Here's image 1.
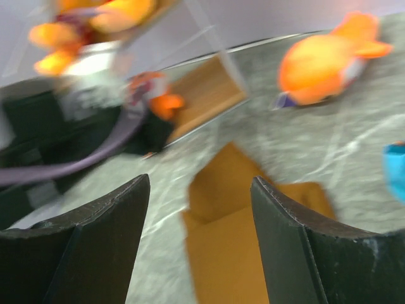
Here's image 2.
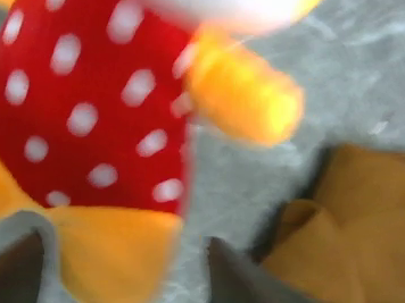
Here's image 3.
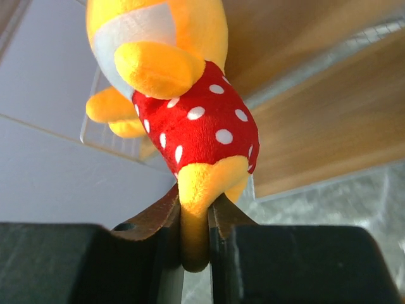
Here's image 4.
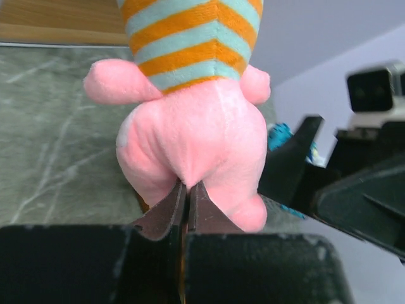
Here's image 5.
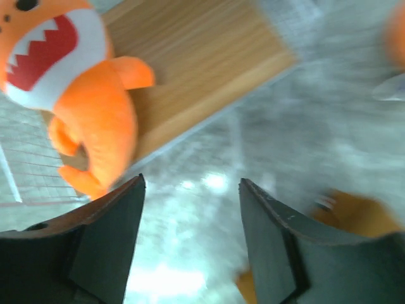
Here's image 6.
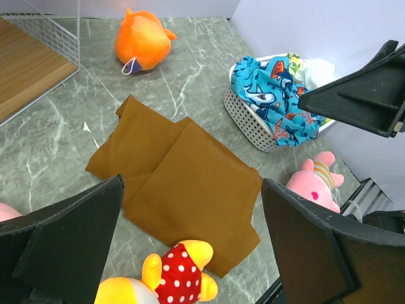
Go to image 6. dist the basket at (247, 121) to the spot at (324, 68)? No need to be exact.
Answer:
I get 308 mm.
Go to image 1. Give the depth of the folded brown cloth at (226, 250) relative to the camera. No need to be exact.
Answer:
The camera is 348 mm from the folded brown cloth at (226, 250).
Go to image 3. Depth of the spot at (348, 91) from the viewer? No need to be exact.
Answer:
Its depth is about 378 mm.
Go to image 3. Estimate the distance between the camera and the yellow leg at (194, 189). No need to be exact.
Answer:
The camera is 102 mm from the yellow leg at (194, 189).
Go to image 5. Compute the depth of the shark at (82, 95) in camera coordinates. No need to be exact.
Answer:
222 mm, roughly.
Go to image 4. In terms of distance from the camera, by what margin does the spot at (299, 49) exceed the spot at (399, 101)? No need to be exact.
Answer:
About 590 mm.
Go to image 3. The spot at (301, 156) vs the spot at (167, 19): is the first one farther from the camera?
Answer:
Yes.
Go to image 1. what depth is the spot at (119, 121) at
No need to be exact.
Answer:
Close to 315 mm.
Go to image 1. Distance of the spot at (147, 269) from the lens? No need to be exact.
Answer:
It's 479 mm away.
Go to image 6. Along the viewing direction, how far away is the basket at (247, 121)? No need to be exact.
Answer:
The depth is 563 mm.
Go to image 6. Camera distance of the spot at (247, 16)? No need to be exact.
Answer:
Its depth is about 842 mm.
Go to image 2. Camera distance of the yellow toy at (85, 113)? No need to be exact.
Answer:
It's roughly 138 mm from the lens.
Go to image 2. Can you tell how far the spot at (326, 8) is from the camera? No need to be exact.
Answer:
Close to 267 mm.
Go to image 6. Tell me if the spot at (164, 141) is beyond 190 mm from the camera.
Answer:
Yes.
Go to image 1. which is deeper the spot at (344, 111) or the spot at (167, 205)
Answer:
The spot at (167, 205), it's more distant.
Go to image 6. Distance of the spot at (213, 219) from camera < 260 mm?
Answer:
No.
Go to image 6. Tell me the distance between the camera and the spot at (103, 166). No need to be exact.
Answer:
The camera is 378 mm from the spot at (103, 166).
